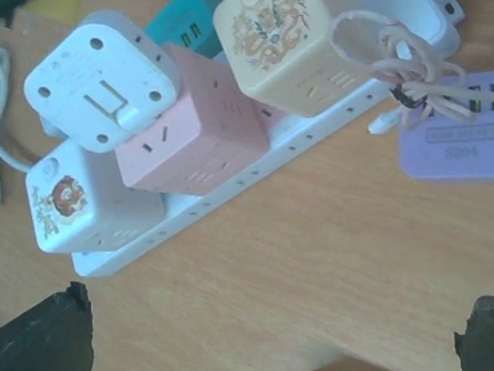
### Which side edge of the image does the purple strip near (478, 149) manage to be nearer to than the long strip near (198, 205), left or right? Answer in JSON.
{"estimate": "right"}

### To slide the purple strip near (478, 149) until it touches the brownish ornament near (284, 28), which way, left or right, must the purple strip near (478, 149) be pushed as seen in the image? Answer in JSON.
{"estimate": "left"}

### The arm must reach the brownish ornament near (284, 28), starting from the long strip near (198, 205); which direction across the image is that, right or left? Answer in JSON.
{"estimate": "right"}

